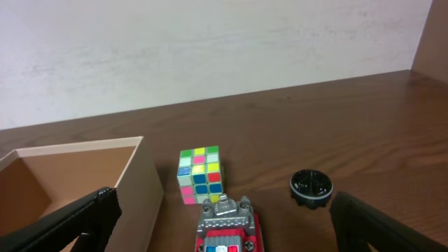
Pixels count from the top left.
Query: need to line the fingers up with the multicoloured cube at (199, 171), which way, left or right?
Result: left
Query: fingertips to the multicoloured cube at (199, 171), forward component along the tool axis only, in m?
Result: 0.163 meters
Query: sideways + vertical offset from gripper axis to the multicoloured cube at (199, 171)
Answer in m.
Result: left: 0.029 meters, down: 0.099 meters
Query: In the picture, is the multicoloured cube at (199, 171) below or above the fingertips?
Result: above
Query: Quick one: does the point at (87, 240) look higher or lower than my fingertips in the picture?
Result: lower
